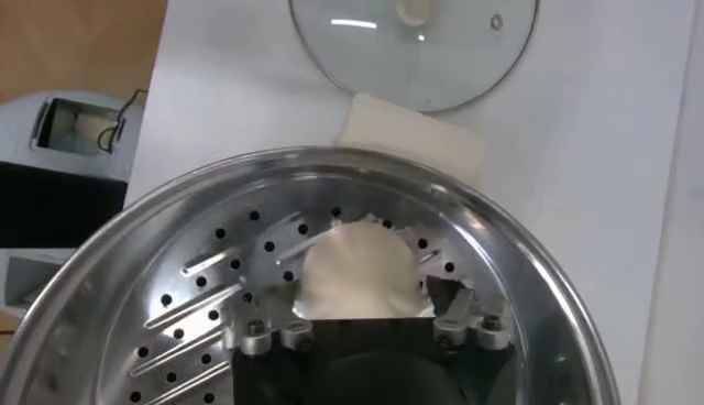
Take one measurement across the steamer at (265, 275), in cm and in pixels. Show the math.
Physical size ≈ 26.5 cm
Opposite edges: (56, 275), (565, 275)
Apparent size = 565 − 56 = 509 px
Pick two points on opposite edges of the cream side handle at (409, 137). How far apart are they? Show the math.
Physical size ≈ 7.5 cm
Opposite edges: (348, 118), (482, 160)
Apparent size = √((482 − 348)² + (160 − 118)²) = 140 px
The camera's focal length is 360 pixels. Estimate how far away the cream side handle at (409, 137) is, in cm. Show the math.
Depth = focal length × physical size / apparent size = 360 × 7.5 / 140 = 19.3 cm
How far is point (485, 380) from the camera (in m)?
0.13
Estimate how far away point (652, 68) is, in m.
0.43
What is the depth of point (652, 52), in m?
0.43
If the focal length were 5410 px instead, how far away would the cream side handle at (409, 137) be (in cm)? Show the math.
Depth = focal length × physical size / apparent size = 5410 × 7.5 / 140 = 289.8 cm
